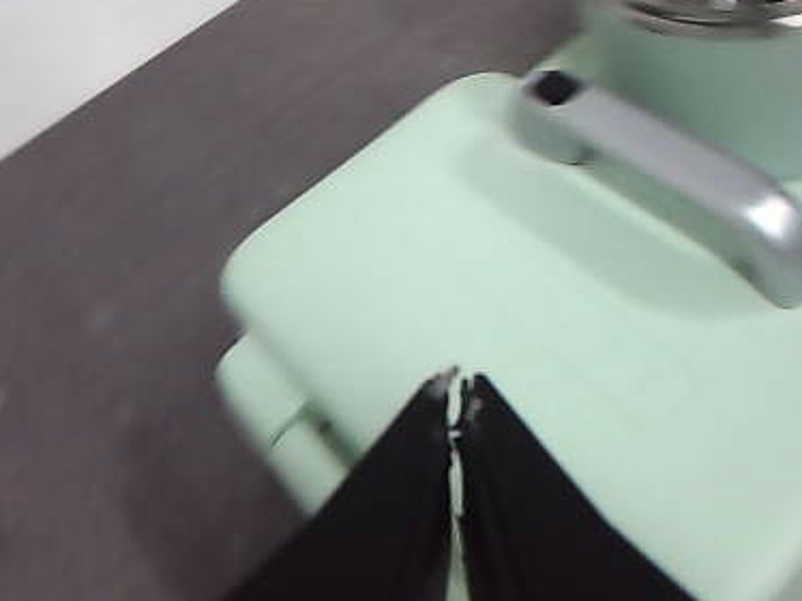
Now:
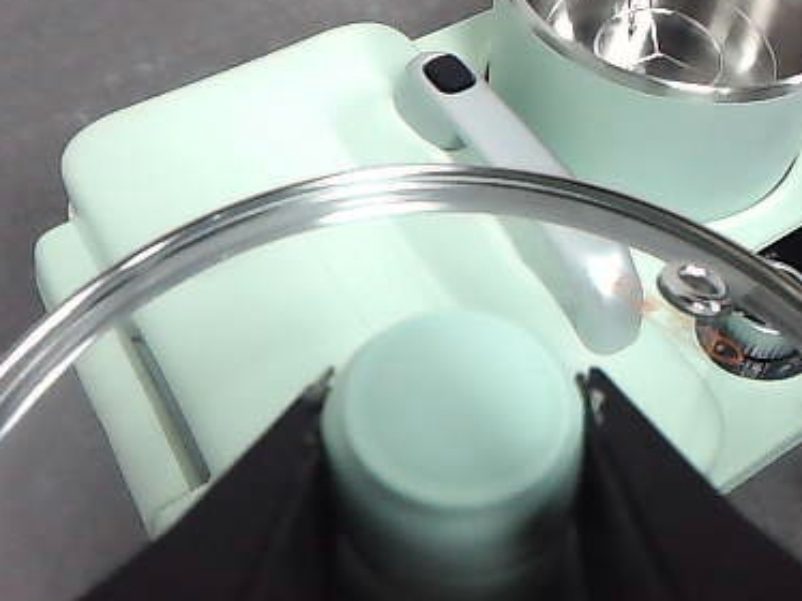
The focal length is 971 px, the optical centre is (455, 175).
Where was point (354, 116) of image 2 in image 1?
[479, 165]
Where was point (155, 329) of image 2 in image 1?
[343, 415]
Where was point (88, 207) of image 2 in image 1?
[255, 320]
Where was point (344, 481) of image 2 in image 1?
moved
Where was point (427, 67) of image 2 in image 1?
[532, 91]
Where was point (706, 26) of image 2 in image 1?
out of view
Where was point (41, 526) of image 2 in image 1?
out of view
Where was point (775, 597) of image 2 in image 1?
on the gripper
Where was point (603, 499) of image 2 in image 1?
on the gripper
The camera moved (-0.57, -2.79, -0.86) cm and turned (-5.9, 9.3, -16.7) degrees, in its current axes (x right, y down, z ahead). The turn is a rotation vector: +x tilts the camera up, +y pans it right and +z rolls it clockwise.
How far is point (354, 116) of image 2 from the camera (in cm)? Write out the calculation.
In image 1: (479, 165)
Lens distortion: small
Without the rotation = (479, 165) rotated by (5.9, -9.3, 16.7) degrees = (339, 50)
Shift in y = 50 - 116 = -66 px
Pixels from centre = 50 - 175 = -125 px
Depth = (focal length * move down - pixels from centre * move ahead) / shift = (971 * (-2.79) - (-125) * (-0.86)) / (-66) = (-2709.09 - 107.5) / (-66) = -2816.59 / (-66) = 42.7 cm
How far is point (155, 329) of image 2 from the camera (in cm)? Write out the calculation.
In image 1: (343, 415)
Lens distortion: small
Without the rotation = (343, 415) rotated by (5.9, -9.3, 16.7) degrees = (132, 253)
Shift in y = 253 - 329 = -76 px
Pixels from centre = 253 - 175 = 78 px
Depth = (focal length * move down - pixels from centre * move ahead) / shift = (971 * (-2.79) - 78 * (-0.86)) / (-76) = (-2709.09 - (-67.08)) / (-76) = -2642.01 / (-76) = 34.8 cm
